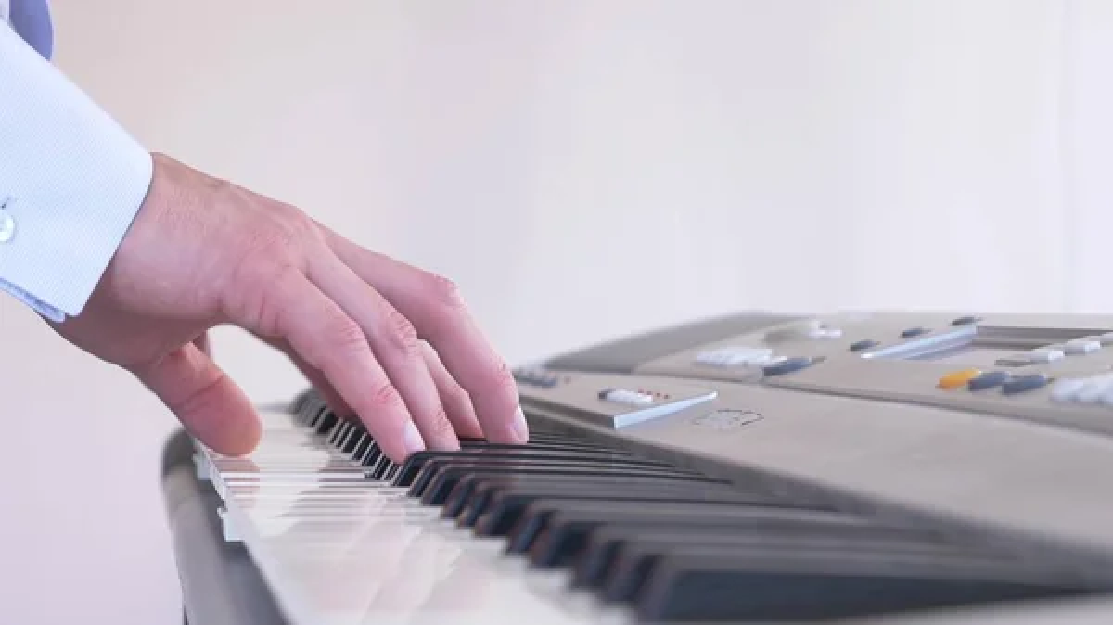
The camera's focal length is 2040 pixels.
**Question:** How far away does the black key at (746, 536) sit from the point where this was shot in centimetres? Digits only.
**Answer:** 35.8

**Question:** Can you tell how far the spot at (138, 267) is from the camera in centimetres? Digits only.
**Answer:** 52.5

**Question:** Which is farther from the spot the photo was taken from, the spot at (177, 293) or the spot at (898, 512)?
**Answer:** spot at (177, 293)

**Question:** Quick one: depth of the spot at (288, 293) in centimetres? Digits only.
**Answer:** 51.3

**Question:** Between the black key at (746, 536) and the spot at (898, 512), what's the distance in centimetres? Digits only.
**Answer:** 4.3

